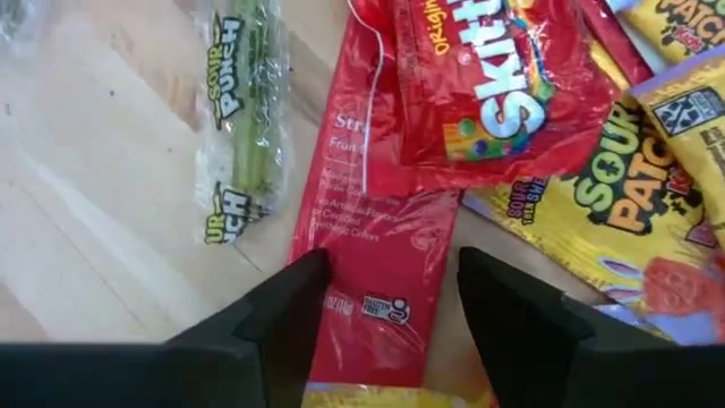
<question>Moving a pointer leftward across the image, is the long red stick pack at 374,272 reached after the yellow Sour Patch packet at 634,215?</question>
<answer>yes</answer>
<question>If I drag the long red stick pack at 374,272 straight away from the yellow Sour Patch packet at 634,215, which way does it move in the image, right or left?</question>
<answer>left</answer>
